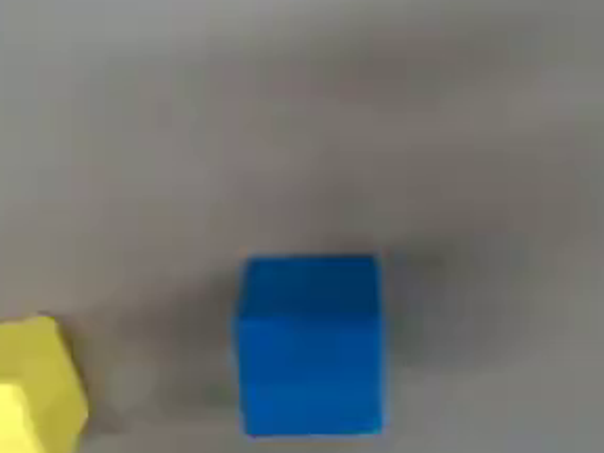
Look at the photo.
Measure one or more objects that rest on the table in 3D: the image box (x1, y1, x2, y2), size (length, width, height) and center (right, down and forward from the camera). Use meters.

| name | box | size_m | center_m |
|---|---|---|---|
| blue cube | [235, 256, 384, 436] | [0.049, 0.047, 0.051] | [0.004, 0.040, 0.297] |

